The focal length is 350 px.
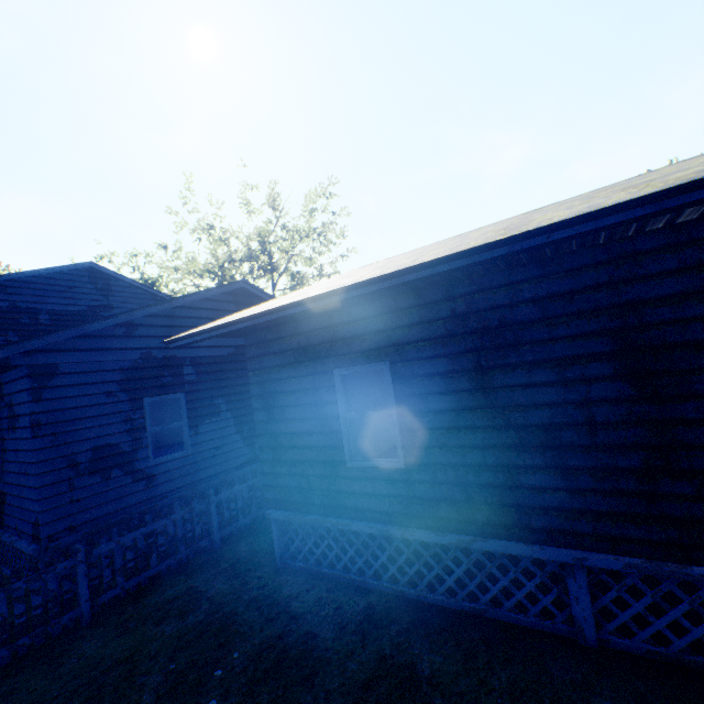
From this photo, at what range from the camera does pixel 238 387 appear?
35.2 ft

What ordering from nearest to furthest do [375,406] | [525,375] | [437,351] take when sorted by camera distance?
[525,375] → [437,351] → [375,406]

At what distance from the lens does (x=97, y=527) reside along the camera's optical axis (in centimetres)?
721

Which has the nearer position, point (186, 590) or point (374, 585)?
point (374, 585)

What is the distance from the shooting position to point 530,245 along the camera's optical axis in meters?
3.12

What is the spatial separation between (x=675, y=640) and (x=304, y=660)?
4.15m

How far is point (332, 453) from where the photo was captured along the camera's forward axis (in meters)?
5.93

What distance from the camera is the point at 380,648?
443cm

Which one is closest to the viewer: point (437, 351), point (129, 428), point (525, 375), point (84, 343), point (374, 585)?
point (525, 375)

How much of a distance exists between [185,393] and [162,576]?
4148mm

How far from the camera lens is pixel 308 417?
20.3 feet

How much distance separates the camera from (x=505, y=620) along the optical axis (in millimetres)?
4582

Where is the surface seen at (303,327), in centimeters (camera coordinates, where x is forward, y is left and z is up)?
(619, 86, 44)

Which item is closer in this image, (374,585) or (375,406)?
(374,585)

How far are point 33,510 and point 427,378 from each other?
784cm

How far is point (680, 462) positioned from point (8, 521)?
11.8 metres

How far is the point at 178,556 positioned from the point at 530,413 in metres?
7.27

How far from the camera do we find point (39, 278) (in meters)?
15.1

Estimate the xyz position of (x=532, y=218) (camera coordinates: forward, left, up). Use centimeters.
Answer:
(492, -253, 187)

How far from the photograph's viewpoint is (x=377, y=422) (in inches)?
412

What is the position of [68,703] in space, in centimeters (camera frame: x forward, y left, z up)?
(428, 345, -427)

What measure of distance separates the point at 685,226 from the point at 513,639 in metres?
4.99

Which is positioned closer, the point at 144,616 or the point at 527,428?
the point at 527,428
